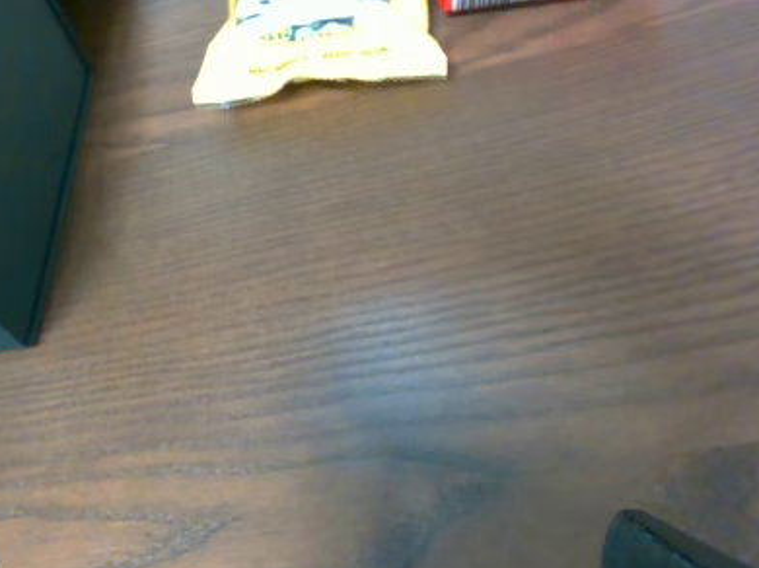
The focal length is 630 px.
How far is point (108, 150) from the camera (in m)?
0.306
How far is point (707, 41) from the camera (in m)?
0.248
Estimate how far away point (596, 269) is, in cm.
21.0
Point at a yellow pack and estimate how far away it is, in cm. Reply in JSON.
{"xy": [308, 32], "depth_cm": 27.6}
